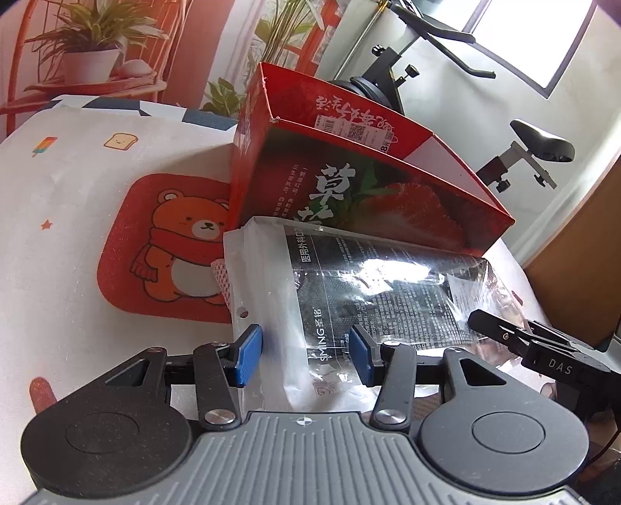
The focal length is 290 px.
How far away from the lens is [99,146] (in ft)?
0.916

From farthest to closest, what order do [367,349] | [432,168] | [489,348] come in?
[432,168], [489,348], [367,349]

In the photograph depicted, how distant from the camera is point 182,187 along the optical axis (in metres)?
0.290

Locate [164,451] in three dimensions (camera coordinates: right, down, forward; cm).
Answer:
(-2.8, 3.8, 4.4)

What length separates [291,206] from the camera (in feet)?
0.741

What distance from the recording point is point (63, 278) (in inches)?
6.65

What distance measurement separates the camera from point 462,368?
0.250 feet

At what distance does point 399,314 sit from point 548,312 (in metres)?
0.583

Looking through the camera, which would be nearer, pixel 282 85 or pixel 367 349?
pixel 367 349

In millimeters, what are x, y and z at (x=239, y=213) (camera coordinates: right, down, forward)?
(-52, -39, 224)

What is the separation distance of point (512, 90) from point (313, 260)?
125.8 cm

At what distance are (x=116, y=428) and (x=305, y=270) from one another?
14.5 centimetres

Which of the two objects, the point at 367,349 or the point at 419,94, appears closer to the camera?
the point at 367,349

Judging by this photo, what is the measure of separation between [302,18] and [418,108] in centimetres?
74.0

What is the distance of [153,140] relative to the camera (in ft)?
1.076

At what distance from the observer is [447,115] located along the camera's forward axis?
3.455 feet

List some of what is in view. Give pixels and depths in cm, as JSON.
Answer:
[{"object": "red box", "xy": [373, 194], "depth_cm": 22.8}, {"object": "plastic bag", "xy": [373, 295], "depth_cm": 18.8}, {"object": "bear mat", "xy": [167, 249], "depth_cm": 23.2}, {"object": "desk", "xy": [58, 241], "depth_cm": 18.4}]

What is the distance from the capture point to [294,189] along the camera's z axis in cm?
21.3
